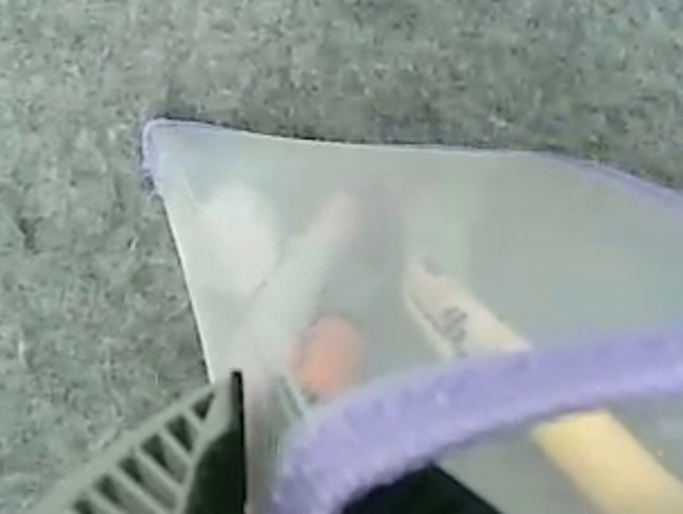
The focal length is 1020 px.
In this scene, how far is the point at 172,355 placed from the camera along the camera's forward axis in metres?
0.285

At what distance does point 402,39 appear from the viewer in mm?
314

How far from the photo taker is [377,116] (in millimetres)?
309

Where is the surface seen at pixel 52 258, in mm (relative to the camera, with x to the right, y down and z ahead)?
(-79, 0, 279)

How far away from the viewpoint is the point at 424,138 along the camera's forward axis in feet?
1.025

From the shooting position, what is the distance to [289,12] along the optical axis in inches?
12.00

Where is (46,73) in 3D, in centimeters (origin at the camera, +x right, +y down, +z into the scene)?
(-8.3, -5.1, 28.3)

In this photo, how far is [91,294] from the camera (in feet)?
0.921

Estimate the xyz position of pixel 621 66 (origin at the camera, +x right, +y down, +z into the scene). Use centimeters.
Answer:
(9.1, -6.2, 33.4)

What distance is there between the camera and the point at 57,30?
11.25 inches

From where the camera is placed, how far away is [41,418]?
27.4 cm

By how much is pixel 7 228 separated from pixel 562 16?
0.606ft

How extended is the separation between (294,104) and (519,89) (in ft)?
0.243

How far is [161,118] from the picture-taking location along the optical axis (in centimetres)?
29.1
